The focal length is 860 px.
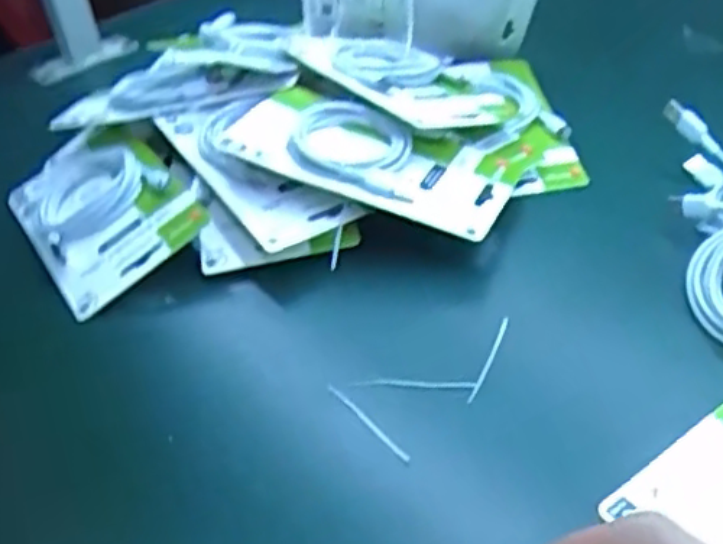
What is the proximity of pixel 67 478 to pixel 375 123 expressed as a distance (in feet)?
1.374

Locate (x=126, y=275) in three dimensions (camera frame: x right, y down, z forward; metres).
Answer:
(-0.144, 0.002, 0.539)

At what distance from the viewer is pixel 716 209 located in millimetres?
485

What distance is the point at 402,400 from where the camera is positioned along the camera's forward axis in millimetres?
583

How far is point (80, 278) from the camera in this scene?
557 mm

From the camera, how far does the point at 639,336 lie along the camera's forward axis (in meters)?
0.568

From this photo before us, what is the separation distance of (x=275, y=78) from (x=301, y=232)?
0.465 ft

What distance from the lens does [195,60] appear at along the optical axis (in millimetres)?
652

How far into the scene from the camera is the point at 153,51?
2.314 ft

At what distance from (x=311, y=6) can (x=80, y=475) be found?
430mm

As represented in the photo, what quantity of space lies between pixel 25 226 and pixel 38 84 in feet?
0.932

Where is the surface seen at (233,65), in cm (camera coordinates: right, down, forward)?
(-9.1, -14.7, 62.6)

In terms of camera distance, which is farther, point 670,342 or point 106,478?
point 106,478

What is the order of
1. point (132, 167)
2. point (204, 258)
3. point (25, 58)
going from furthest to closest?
point (25, 58) > point (132, 167) > point (204, 258)

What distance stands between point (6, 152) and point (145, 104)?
0.342m

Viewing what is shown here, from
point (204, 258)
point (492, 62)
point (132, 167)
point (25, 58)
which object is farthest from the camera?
point (25, 58)

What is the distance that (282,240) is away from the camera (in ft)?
1.731

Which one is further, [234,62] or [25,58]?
[25,58]

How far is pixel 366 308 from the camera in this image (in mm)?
559

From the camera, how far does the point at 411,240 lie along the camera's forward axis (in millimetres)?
540

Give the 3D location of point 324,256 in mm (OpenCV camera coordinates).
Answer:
(-23, -9, 537)

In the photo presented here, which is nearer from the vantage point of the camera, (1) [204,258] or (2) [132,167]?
(1) [204,258]
